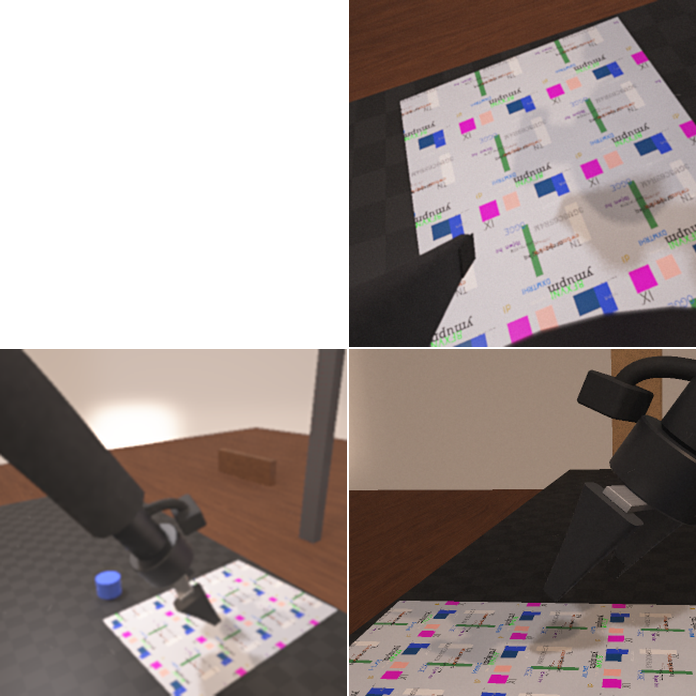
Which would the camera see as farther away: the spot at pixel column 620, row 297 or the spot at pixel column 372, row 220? The spot at pixel column 372, row 220.
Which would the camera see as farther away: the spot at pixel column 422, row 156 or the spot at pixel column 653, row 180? The spot at pixel column 422, row 156.
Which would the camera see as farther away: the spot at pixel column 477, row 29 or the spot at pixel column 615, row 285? The spot at pixel column 477, row 29.
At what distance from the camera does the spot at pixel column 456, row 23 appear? 51.4 inches.
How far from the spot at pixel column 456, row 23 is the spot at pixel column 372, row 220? 52.0 inches.
